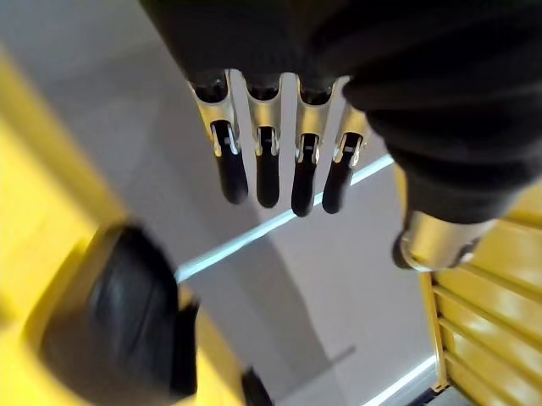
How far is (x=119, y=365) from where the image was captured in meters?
0.185

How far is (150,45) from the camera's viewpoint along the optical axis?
0.650m

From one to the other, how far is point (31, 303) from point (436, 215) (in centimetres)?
27.7

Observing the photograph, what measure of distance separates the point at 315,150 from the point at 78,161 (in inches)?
15.63

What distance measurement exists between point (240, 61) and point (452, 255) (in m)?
0.089

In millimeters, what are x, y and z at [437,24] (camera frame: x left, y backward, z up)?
(-27, -45, 33)

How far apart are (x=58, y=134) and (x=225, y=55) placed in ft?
1.414

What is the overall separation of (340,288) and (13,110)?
1013 millimetres

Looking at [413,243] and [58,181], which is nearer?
[413,243]

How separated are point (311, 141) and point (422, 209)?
0.260 ft

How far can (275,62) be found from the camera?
6.2 cm

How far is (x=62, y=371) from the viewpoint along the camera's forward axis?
0.175 meters

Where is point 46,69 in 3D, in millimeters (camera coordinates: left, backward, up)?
(528, -602, 340)

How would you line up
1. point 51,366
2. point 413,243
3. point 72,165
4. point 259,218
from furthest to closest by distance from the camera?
point 259,218
point 72,165
point 51,366
point 413,243

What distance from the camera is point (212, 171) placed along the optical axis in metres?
0.777

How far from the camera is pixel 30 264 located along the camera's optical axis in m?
0.208

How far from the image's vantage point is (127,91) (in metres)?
0.663

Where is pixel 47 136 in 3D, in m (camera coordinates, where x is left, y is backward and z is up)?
(0.288, -0.332, 0.102)

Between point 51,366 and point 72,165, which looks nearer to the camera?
point 51,366

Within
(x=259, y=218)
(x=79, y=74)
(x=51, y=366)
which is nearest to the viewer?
(x=51, y=366)

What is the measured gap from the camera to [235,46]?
61 mm

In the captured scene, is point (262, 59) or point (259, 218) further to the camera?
point (259, 218)

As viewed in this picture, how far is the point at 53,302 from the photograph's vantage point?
209mm
